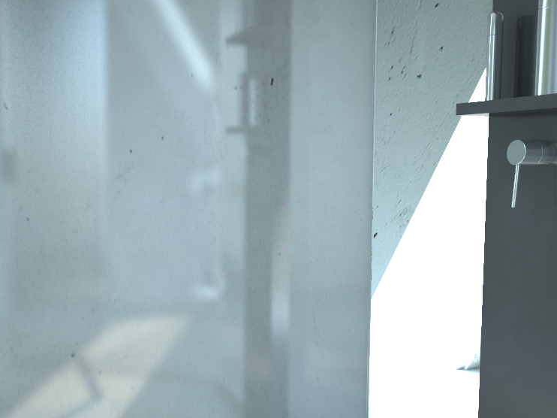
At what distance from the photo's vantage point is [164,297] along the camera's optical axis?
1459 mm

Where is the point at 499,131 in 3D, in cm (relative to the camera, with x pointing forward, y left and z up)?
(115, -38, 13)

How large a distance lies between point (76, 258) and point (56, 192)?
14 cm

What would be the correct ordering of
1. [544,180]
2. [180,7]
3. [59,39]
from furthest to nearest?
1. [180,7]
2. [59,39]
3. [544,180]

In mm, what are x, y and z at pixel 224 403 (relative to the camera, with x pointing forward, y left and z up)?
(1536, 124, -449)

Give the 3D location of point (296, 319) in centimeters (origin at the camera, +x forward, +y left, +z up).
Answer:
(159, -4, -26)

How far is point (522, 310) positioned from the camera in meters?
1.10

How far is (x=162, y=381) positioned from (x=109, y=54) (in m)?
0.71

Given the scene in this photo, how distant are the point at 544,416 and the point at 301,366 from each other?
2.16 feet

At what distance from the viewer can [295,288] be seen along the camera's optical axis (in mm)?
1586

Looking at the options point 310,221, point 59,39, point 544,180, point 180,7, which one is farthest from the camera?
point 310,221

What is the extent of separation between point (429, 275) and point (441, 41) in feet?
1.61

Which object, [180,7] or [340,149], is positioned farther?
[340,149]

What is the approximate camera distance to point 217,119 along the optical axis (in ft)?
4.84

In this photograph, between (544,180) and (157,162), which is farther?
(157,162)

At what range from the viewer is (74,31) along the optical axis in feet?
4.40

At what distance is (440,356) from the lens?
141cm

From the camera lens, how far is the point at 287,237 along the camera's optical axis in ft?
5.14

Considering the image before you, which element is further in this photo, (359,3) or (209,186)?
(359,3)

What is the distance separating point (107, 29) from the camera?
1.37 meters

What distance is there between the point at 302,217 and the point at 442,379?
478 mm

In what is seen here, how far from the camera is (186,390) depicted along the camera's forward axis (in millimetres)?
1496

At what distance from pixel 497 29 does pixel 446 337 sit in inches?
25.1
